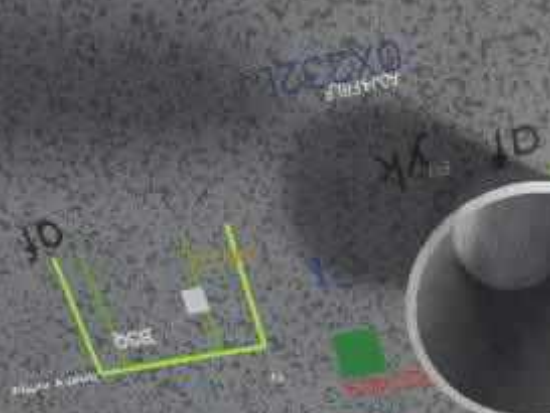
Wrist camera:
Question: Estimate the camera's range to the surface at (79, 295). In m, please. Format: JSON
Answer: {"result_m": 0.316}

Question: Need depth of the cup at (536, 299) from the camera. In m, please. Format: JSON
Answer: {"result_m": 0.247}

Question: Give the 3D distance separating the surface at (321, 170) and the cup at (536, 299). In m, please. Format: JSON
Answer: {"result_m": 0.102}

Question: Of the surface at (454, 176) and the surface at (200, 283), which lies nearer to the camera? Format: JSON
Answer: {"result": "surface at (454, 176)"}

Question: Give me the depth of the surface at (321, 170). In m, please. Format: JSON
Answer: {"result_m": 0.274}

